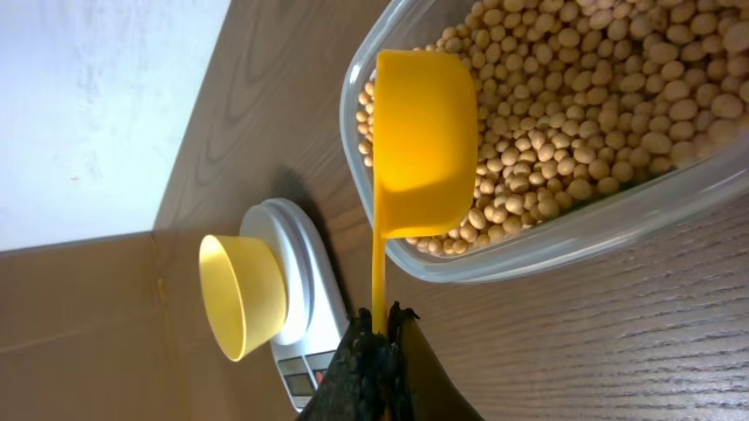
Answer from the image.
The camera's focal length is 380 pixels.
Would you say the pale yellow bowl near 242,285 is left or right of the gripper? Confirmed: left.
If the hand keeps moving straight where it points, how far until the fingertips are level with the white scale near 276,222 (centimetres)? Looks like 23.6 centimetres.
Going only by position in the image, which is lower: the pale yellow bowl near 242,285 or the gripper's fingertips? In the image, the gripper's fingertips appear lower than the pale yellow bowl near 242,285.
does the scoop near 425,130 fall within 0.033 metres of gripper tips nope
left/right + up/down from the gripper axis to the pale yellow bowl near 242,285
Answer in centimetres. Go 10.6 centimetres to the left and 11.5 centimetres down.
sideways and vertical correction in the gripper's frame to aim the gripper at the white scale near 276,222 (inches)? To line the gripper up with the white scale near 276,222 in its own frame, it should move 3.4 inches to the left and 3.3 inches down.
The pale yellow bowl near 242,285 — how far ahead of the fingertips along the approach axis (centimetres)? 18.3 centimetres ahead.
